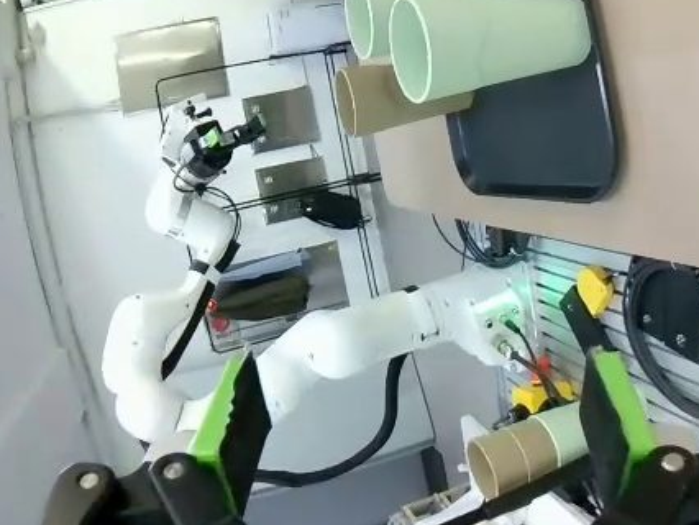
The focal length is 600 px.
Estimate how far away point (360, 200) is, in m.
4.427
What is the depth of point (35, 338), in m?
3.160
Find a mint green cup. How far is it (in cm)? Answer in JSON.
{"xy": [460, 43], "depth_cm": 43.3}
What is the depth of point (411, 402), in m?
4.723
